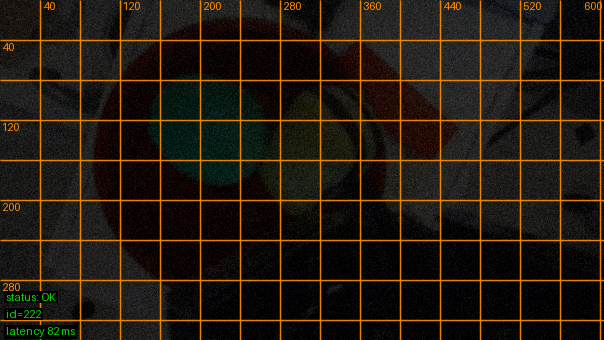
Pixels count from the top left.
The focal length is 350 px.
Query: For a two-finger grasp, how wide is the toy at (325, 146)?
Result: 47 millimetres
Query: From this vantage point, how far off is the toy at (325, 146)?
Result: 160 millimetres
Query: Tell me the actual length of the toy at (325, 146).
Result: 75 millimetres
